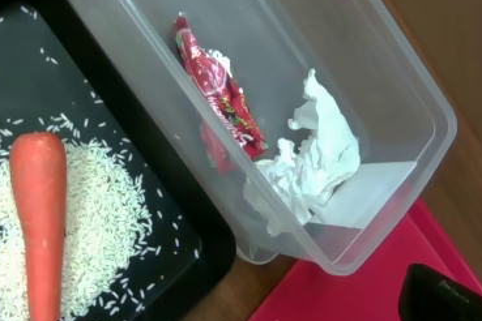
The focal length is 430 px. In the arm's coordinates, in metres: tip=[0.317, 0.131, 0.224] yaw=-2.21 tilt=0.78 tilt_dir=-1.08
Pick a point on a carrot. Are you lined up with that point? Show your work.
Carrot: at (38, 225)
Where the gripper would land if lowered vertically: (68, 248)
Gap right in the picture ≈ -0.023 m
Gap up in the picture ≈ 0.016 m
Picture right, in the arm's axes = (cos(yaw), sin(yaw)) = (cos(-2.21), sin(-2.21)) = (-0.597, -0.803)
Picture up, in the arm's axes = (-sin(yaw), cos(yaw)) = (0.803, -0.597)
Move = gap right · picture right + gap up · picture up = -0.023 · (-0.597, -0.803) + 0.016 · (0.803, -0.597) = (0.027, 0.009) m
Goal = tip + move = (0.317, 0.131) + (0.027, 0.009) = (0.344, 0.140) m
Distance to move = √(0.027² + 0.009²) = 0.028 m
Lined up (within 0.02 m)? 0.028 ≥ 0.02, so no
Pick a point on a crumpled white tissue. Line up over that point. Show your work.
Crumpled white tissue: at (315, 148)
Where the gripper would land if lowered vertically: (68, 248)
Gap right in the picture ≈ 0.180 m
Gap up in the picture ≈ 0.080 m
Picture right, in the arm's axes = (cos(yaw), sin(yaw)) = (cos(-2.21), sin(-2.21)) = (-0.597, -0.803)
Picture up, in the arm's axes = (-sin(yaw), cos(yaw)) = (0.803, -0.597)
Move = gap right · picture right + gap up · picture up = 0.180 · (-0.597, -0.803) + 0.080 · (0.803, -0.597) = (-0.043, -0.192) m
Goal = tip + move = (0.317, 0.131) + (-0.043, -0.192) = (0.274, -0.061) m
Distance to move = √((-0.043)² + (-0.192)²) = 0.197 m
Already lined up (within 0.02 m)? 0.197 ≥ 0.02, so no
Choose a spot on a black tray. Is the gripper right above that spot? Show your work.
Black tray: at (170, 182)
Where the gripper would land if lowered vertically: (68, 248)
Gap right in the picture ≈ 0.073 m
Gap up in the picture ≈ 0.051 m
Picture right, in the arm's axes = (cos(yaw), sin(yaw)) = (cos(-2.21), sin(-2.21)) = (-0.597, -0.803)
Picture up, in the arm's axes = (-sin(yaw), cos(yaw)) = (0.803, -0.597)
Move = gap right · picture right + gap up · picture up = 0.073 · (-0.597, -0.803) + 0.051 · (0.803, -0.597) = (-0.003, -0.089) m
Goal = tip + move = (0.317, 0.131) + (-0.003, -0.089) = (0.314, 0.042) m
Distance to move = √((-0.003)² + (-0.089)²) = 0.089 m
Lined up (within 0.02 m)? 0.089 ≥ 0.02, so no
